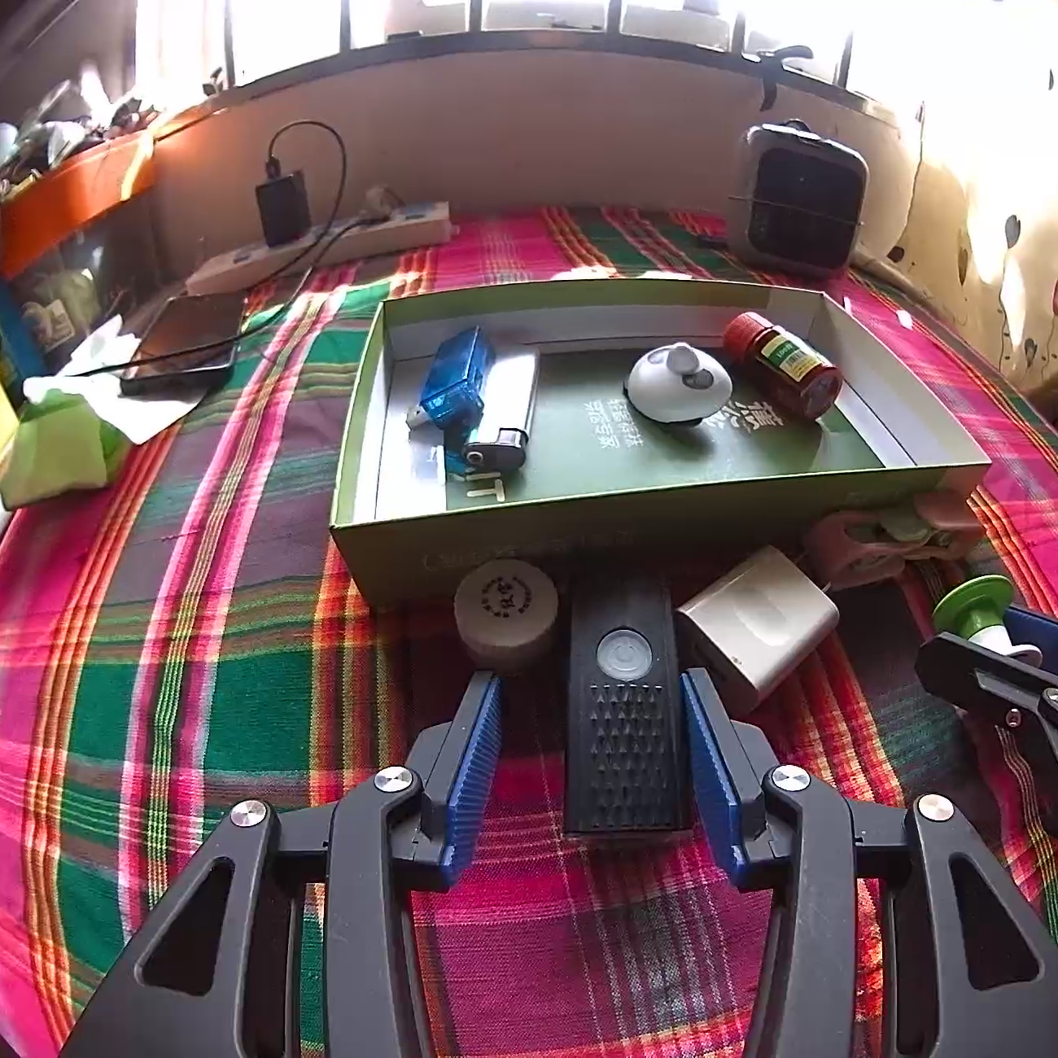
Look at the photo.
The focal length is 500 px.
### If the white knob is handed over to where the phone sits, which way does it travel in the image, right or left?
Left.

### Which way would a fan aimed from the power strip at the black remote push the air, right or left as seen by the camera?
Right.

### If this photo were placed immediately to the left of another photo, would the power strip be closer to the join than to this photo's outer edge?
No.

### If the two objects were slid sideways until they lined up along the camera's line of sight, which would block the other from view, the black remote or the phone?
The black remote.

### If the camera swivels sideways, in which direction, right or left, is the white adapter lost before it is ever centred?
Left.

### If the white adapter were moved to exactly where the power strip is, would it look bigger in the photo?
No.

